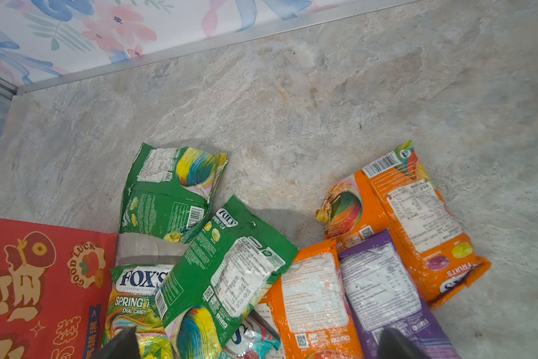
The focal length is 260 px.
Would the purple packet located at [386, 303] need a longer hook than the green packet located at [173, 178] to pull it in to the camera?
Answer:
no
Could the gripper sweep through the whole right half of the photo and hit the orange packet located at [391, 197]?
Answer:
yes
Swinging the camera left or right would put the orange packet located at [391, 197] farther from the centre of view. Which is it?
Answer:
left
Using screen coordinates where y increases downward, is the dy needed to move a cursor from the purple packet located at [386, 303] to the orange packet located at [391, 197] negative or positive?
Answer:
negative
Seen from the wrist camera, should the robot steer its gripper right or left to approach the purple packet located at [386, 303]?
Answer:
right
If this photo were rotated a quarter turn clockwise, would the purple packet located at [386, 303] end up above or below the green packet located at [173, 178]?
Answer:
below
